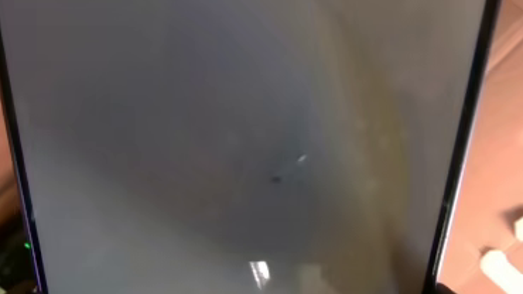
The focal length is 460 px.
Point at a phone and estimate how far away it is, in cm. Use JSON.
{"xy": [241, 31], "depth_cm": 6.9}
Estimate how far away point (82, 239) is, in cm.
8.1
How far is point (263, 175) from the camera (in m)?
0.076
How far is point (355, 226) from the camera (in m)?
0.079
